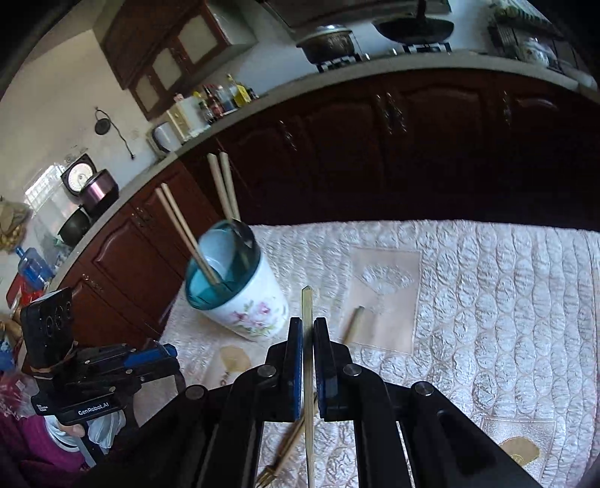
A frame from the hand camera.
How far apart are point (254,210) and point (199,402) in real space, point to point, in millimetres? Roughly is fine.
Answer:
Approximately 1313 millimeters
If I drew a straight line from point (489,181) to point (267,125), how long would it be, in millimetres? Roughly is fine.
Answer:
Approximately 901 millimeters
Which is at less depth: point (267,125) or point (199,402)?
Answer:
Point (199,402)
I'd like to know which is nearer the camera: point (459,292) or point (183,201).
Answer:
Point (459,292)
